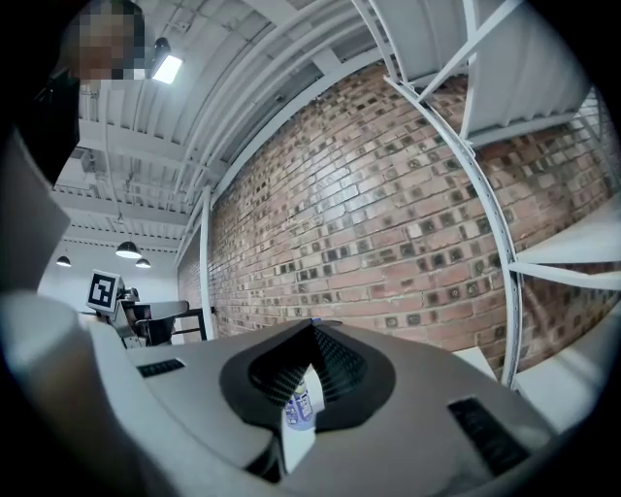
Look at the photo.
Seen from the camera, which is farther off, pixel (261, 222) or pixel (331, 121)?
a. pixel (331, 121)
b. pixel (261, 222)
Answer: b
Can you see whether pixel (379, 218) or pixel (223, 137) is farther from the camera?
a. pixel (223, 137)
b. pixel (379, 218)
Answer: a
Of pixel (330, 300) and pixel (210, 261), which lies nearer to the camera?
a. pixel (210, 261)
b. pixel (330, 300)
Answer: b
From the camera, how far is pixel (244, 158)?
a. 142.4 centimeters
b. 204.0 centimeters
Answer: a
Quick check: how far is pixel (261, 222) from pixel (210, 261)?
a. 132.8 centimeters
b. 66.7 centimeters
c. 33.5 centimeters
d. 264.5 centimeters
Answer: a
need distance pixel (379, 218) to pixel (330, 300)
a. 81.1 centimeters
b. 41.2 centimeters
c. 159.5 centimeters
d. 21.0 centimeters
Answer: b
